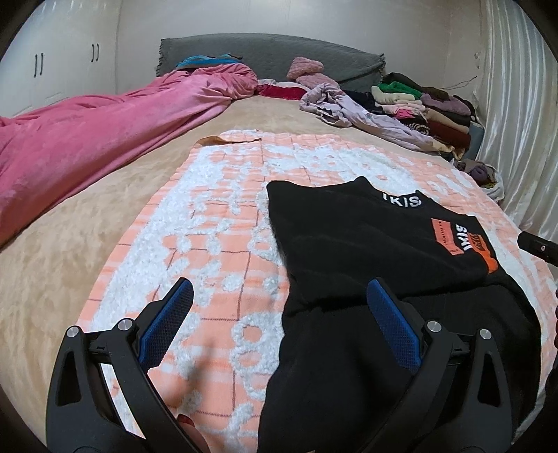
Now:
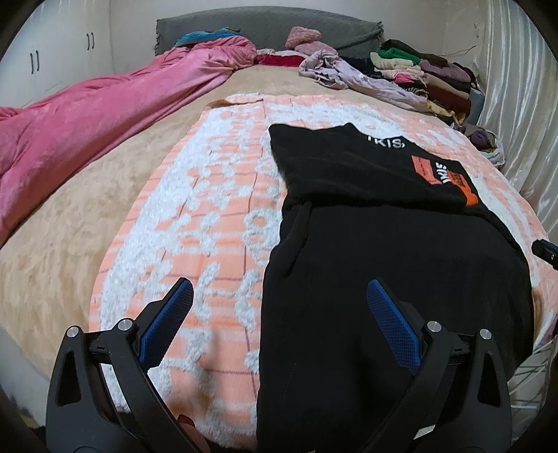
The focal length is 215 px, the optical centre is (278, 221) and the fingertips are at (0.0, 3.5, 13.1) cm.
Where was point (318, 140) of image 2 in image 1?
[327, 207]
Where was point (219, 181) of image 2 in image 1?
[200, 259]
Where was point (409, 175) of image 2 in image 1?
[430, 248]
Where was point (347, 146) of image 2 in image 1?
[362, 214]
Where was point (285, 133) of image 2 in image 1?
[288, 196]
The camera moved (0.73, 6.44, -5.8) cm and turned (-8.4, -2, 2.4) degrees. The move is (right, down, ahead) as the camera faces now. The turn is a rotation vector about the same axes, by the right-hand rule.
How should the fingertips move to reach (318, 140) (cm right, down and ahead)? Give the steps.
In image 1: (327, 207)
Lens distortion: too large to triangulate
Depth ≈ 29.3 cm
Right of the camera ≈ 5.7 cm
Down from the camera ≈ -11.8 cm
From the fingertips = (right, down, depth) - fingertips = (5.7, -11.8, 29.3) - (0.0, 3.5, 13.1) = (5.7, -15.3, 16.2) cm
Between the fingers? no
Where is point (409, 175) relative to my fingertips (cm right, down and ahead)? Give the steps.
In image 1: (430, 248)
Lens distortion: too large to triangulate
Depth ≈ 27.5 cm
Right of the camera ≈ 19.8 cm
Down from the camera ≈ -6.9 cm
From the fingertips = (right, down, depth) - fingertips = (19.8, -6.9, 27.5) - (0.0, 3.5, 13.1) = (19.8, -10.4, 14.4) cm
Between the fingers? no
